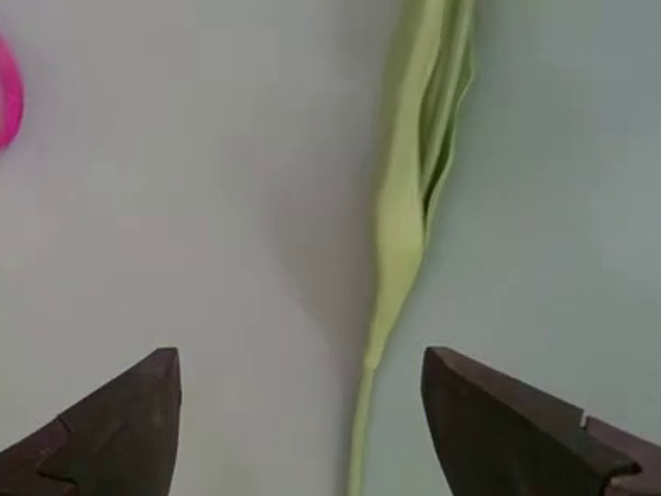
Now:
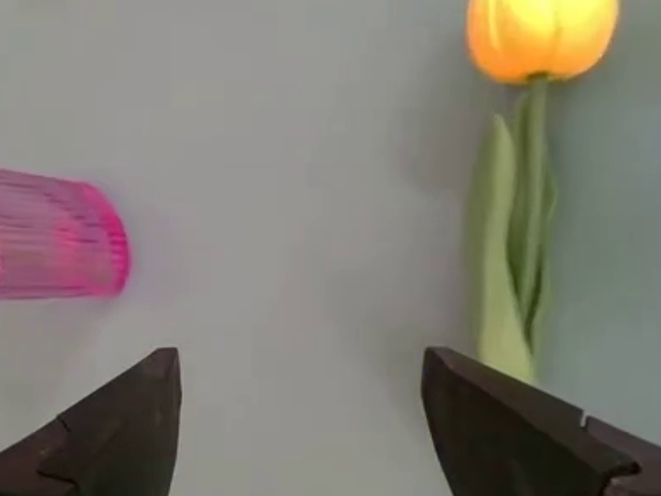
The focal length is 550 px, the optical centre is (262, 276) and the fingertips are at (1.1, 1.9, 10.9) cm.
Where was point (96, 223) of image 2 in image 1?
out of view
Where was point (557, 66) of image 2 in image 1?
out of view
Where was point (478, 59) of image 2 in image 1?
out of view
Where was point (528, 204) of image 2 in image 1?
[445, 80]
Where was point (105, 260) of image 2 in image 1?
out of view
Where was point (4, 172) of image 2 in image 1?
out of view
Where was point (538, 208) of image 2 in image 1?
[454, 85]
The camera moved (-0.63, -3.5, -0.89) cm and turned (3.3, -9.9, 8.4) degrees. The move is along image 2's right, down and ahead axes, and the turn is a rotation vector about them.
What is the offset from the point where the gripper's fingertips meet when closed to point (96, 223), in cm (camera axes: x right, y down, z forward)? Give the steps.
In image 1: out of view, so can't triangulate
Estimated depth ~ 25.3 cm
Right of the camera = (x - centre x) * depth / focal length = (96 - 262) * 25.3 / 550 = -7.6 cm
Down from the camera = (y - centre y) * depth / focal length = (223 - 276) * 25.3 / 550 = -2.4 cm
From the fingertips = (right, down, depth) - fingertips = (-7.6, -2.4, 25.3) - (1.1, 1.9, 10.9) = (-8.7, -4.3, 14.4) cm
Is that point where the fingertips would close? no
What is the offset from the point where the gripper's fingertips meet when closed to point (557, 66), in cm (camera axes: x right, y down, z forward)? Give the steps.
In image 1: out of view, so can't triangulate
Estimated depth ~ 13.6 cm
Right of the camera = (x - centre x) * depth / focal length = (557 - 262) * 13.6 / 550 = 7.3 cm
Down from the camera = (y - centre y) * depth / focal length = (66 - 276) * 13.6 / 550 = -5.2 cm
From the fingertips = (right, down, depth) - fingertips = (7.3, -5.2, 13.6) - (1.1, 1.9, 10.9) = (6.2, -7.1, 2.7) cm
Is that point where the fingertips would close? no
